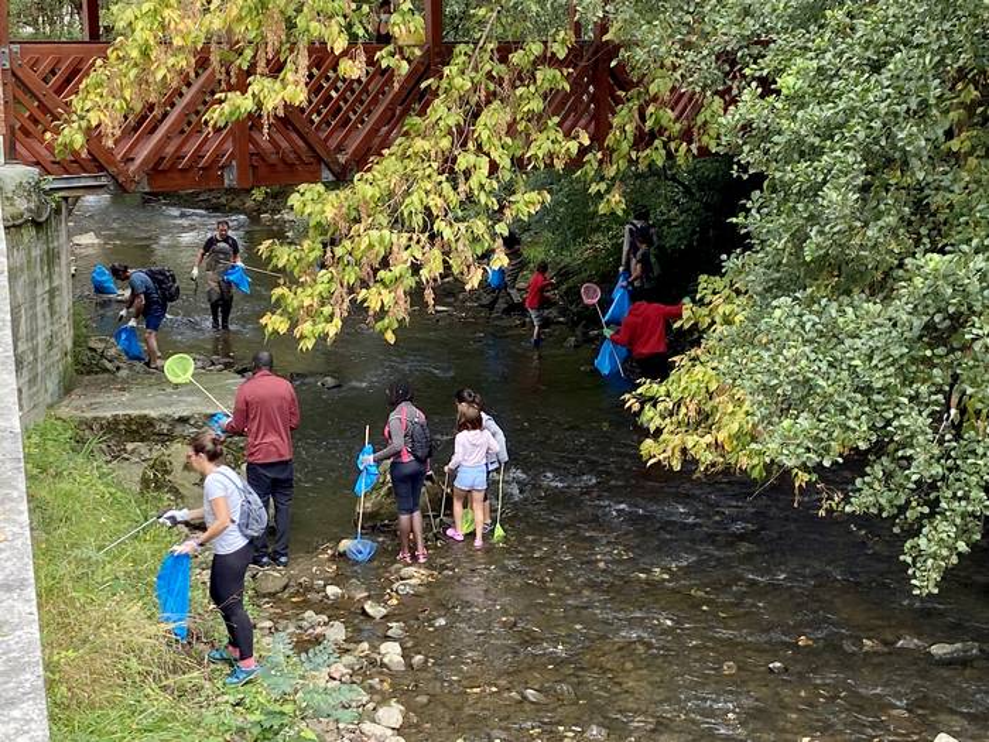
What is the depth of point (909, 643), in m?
9.062
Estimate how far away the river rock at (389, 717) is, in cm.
788.7
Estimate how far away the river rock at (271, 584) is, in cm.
991.8
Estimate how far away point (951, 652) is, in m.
8.859
